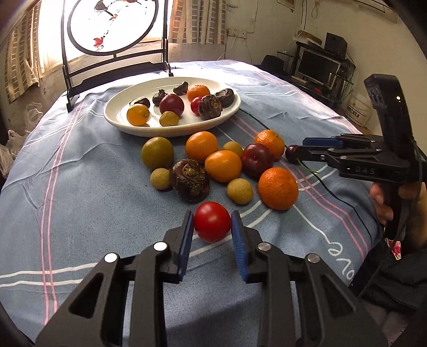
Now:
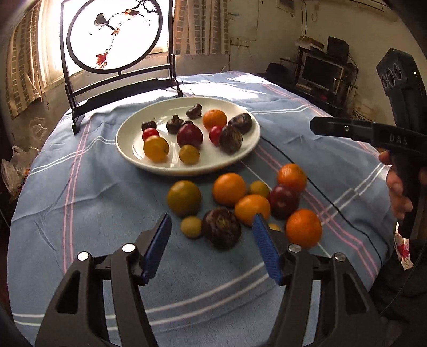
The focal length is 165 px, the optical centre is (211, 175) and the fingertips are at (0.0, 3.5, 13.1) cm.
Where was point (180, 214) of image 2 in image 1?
[151, 166]
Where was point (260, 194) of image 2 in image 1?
[232, 150]
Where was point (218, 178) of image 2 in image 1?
[191, 136]
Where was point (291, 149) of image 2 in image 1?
[272, 123]
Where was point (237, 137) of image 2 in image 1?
[217, 106]
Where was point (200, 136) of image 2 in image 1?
[182, 105]
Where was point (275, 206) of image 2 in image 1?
[247, 163]
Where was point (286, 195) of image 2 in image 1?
[259, 152]
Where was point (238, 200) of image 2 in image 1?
[209, 155]
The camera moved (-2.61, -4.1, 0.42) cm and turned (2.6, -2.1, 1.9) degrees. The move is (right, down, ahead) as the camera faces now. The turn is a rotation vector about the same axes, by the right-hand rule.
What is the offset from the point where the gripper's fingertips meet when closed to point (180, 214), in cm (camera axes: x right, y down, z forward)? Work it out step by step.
Same point in image 1: (151, 166)
Lens distortion: small
Corrected for the turn = (151, 166) rotated by (-2.6, 2.1, -1.9) degrees = (158, 175)
Parallax in y = 175 - 214 = -39 px
Pixels from centre = 175 - 175 = 0 px
Depth = (focal length * move down - pixels from centre * move ahead) / parallax = (165 * (-4.1) - 0 * 0.42) / (-39) = (-676.5 - 0) / (-39) = -676.5 / (-39) = 17.3 cm
Right of the camera ≈ -3.4 cm
Down from the camera ≈ 4.3 cm
Offset = (right, down, depth) - fingertips = (-3.4, 4.3, 17.3) - (0.0, 3.5, 13.1) = (-3.4, 0.8, 4.2) cm
Is that point where the fingertips would close? no
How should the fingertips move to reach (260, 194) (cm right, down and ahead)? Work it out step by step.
Same point in image 1: (232, 150)
Lens distortion: small
Corrected for the turn = (232, 150) rotated by (-2.6, 2.1, -1.9) degrees = (237, 157)
Parallax in y = 157 - 194 = -37 px
Pixels from centre = 157 - 175 = -18 px
Depth = (focal length * move down - pixels from centre * move ahead) / parallax = (165 * (-4.1) - (-18) * 0.42) / (-37) = (-676.5 - (-7.56)) / (-37) = -668.94 / (-37) = 18.1 cm
Right of the camera ≈ 5.6 cm
Down from the camera ≈ 2.2 cm
Offset = (right, down, depth) - fingertips = (5.6, 2.2, 18.1) - (0.0, 3.5, 13.1) = (5.6, -1.3, 5.0) cm
Is that point where the fingertips would close? no
